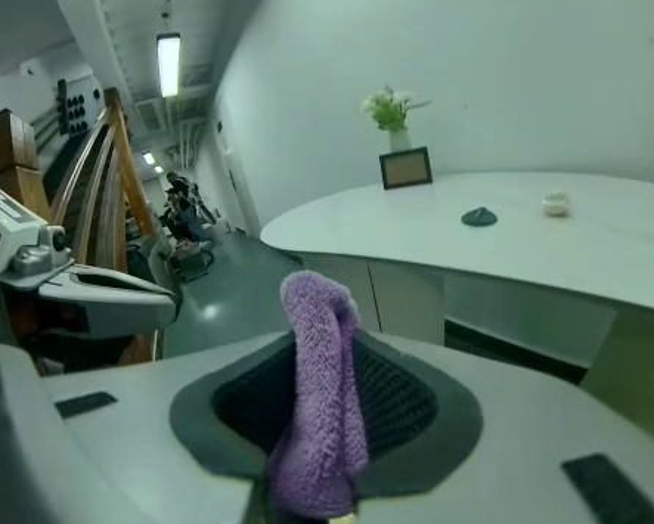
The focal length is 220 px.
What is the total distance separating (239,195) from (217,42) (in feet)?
6.793

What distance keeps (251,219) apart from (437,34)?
2.973m

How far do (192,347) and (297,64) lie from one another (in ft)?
6.246

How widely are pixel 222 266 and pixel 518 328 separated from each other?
2.809 m

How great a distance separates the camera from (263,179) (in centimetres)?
207.1

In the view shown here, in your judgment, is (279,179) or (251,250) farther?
(251,250)

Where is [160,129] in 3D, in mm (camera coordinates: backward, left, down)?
(-3027, 3083, -2291)

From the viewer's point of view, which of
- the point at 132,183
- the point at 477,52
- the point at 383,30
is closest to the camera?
the point at 477,52

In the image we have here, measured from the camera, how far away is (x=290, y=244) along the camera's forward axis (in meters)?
0.431

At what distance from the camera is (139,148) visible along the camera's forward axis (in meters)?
3.263

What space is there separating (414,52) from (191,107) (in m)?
3.948

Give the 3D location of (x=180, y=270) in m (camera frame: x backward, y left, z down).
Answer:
(-2.394, 1.725, 0.152)

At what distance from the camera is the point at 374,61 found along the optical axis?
640 millimetres

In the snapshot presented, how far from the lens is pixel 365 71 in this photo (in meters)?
0.696

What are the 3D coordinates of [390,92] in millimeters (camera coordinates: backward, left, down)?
(-534, -194, -504)

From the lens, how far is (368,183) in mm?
1006

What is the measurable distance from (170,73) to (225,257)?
2.319 meters

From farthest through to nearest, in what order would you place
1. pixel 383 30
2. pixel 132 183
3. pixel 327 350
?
pixel 132 183
pixel 383 30
pixel 327 350

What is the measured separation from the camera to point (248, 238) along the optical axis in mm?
3477

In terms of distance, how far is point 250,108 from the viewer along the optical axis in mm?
1650

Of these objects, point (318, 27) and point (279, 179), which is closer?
point (318, 27)

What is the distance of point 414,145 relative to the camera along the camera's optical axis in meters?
0.719

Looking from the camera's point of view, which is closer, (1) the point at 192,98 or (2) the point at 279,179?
(2) the point at 279,179
